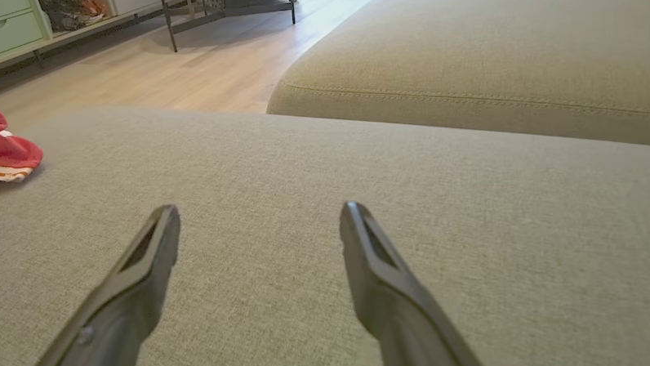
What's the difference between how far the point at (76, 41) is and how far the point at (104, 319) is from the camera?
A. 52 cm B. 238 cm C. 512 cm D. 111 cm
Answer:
B
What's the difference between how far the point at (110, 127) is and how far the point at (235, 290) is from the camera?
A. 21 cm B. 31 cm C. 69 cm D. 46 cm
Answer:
A
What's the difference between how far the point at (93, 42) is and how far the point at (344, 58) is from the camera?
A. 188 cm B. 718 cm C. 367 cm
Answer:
A
